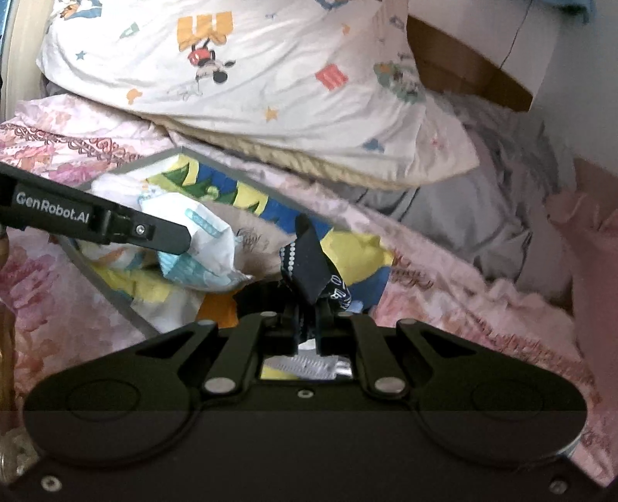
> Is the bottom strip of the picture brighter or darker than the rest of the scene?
The bottom strip is darker, with the black gripper body filling most of it.
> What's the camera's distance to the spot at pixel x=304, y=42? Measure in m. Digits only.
0.394
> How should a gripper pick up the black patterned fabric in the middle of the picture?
Pinch a fold of the fabric gently and lift it slowly so it doesn't snag or drag other items along.
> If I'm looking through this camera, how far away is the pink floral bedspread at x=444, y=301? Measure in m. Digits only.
0.361
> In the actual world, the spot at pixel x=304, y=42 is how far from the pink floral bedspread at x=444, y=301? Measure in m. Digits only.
0.454
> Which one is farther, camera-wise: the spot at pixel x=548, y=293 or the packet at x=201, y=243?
spot at pixel x=548, y=293
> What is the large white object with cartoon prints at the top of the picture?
It is a pillow in a cartoon-print pillowcase.
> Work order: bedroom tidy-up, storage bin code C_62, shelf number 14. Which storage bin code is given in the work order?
The storage bin code is C_62.
